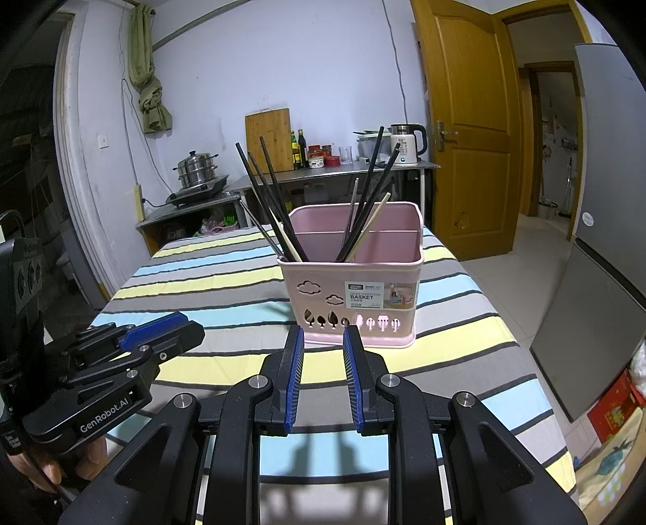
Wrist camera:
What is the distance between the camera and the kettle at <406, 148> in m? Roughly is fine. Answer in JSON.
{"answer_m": 1.15}
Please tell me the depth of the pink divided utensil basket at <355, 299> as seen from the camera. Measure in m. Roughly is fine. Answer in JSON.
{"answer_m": 0.25}
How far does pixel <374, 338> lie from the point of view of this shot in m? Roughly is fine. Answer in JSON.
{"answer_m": 0.27}
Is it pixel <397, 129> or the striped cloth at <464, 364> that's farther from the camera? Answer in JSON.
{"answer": "pixel <397, 129>"}
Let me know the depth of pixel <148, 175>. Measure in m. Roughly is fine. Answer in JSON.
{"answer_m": 1.33}
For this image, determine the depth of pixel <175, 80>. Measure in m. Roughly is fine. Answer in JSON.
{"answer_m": 1.17}
